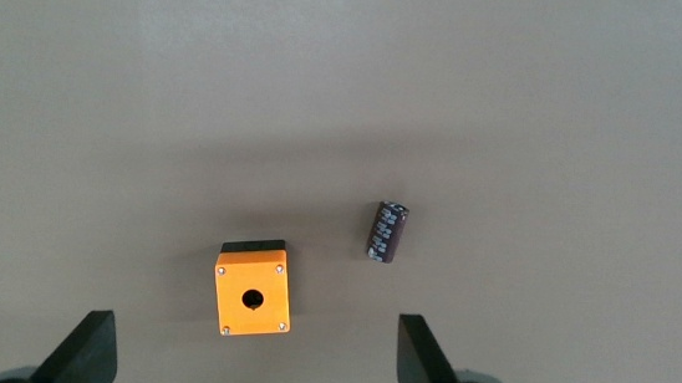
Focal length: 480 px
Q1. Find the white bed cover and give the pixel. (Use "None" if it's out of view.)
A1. None

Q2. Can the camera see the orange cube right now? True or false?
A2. True.

